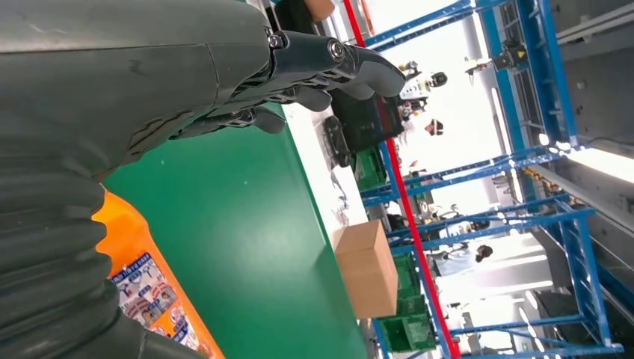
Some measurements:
sensor-to-point <119, 264> distance: 254mm
